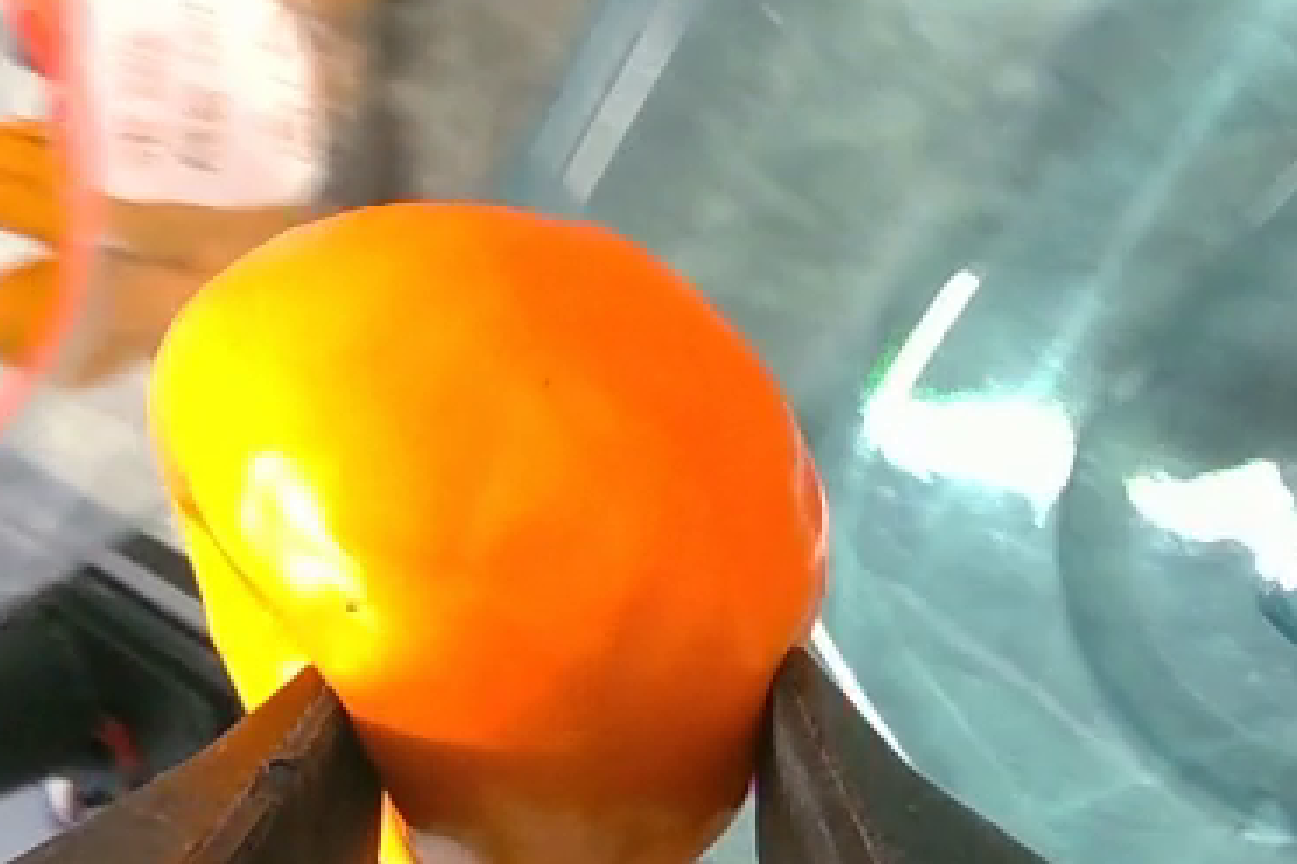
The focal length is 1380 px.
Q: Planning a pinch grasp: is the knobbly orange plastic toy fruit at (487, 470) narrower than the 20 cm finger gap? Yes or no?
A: Yes
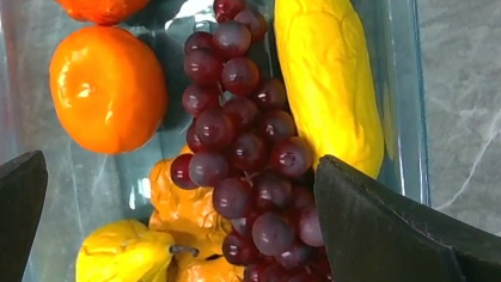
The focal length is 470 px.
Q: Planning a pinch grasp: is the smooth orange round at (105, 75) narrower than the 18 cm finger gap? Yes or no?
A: Yes
